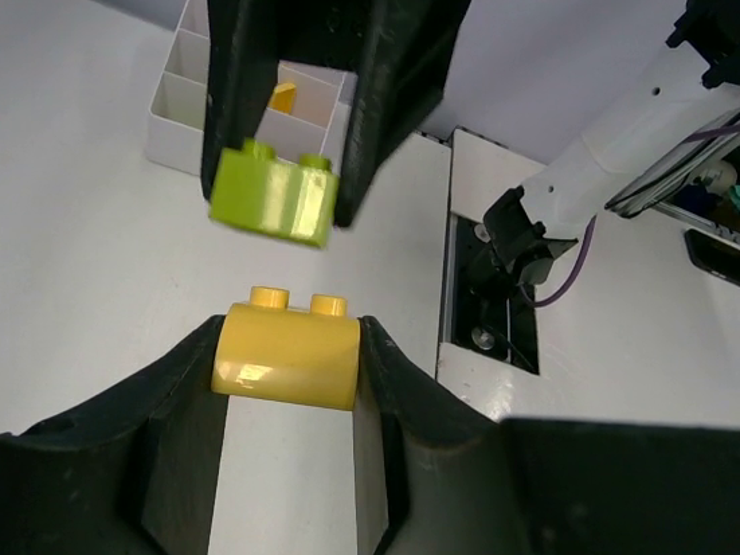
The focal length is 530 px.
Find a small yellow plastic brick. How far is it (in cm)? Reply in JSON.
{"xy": [285, 358], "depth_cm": 11.8}
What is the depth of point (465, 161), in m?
0.779
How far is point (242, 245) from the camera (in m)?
0.577
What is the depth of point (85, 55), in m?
0.662
